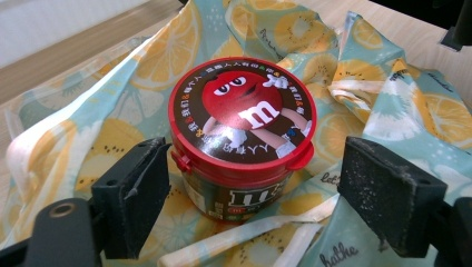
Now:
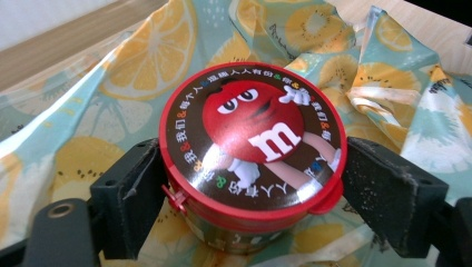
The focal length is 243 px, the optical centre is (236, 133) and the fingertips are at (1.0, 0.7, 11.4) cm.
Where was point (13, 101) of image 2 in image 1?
[38, 97]
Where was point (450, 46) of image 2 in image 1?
[425, 46]
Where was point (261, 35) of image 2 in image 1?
[252, 38]
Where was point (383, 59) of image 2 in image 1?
[359, 56]
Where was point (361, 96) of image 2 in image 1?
[339, 88]
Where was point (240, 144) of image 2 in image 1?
[232, 116]
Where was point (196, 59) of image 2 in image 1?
[199, 57]
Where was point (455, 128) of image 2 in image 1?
[407, 107]
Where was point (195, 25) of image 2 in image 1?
[199, 29]
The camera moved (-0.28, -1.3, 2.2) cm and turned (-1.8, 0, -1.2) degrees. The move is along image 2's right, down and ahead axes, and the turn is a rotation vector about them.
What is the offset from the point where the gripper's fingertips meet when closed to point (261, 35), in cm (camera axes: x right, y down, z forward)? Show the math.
Same point in image 1: (252, 38)
Lens distortion: small
Without the rotation = (252, 38) rotated by (1.8, 0, 1.2) degrees = (254, 29)
Parallax in x = 254 - 261 = -7 px, too small to triangulate
Depth ≈ 17.4 cm
Right of the camera = (x - centre x) × depth / focal length = (261 - 236) × 17.4 / 243 = 1.8 cm
Down from the camera = (y - centre y) × depth / focal length = (35 - 133) × 17.4 / 243 = -7.0 cm
From the fingertips = (right, down, depth) - fingertips = (1.8, -7.0, 17.4) - (1.0, 0.7, 11.4) = (0.8, -7.7, 6.0) cm
Between the fingers? no
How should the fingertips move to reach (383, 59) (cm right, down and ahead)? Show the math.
Same point in image 1: (359, 56)
Lens distortion: small
Without the rotation = (359, 56) rotated by (1.8, 0, 1.2) degrees = (362, 50)
Parallax in x = 362 - 383 = -21 px
Pixels from centre = 362 - 236 = 126 px
Depth = (focal length × move right - pixels from centre × move ahead) / parallax = (243 × (-0.28) - 126 × 2.2) / (-21) = (-68.04 - 277.2) / (-21) = -345.24 / (-21) = 16.4 cm
Right of the camera ≈ 10.1 cm
Down from the camera ≈ -5.1 cm
From the fingertips = (right, down, depth) - fingertips = (10.1, -5.1, 16.4) - (1.0, 0.7, 11.4) = (9.1, -5.8, 5.0) cm
Between the fingers? no
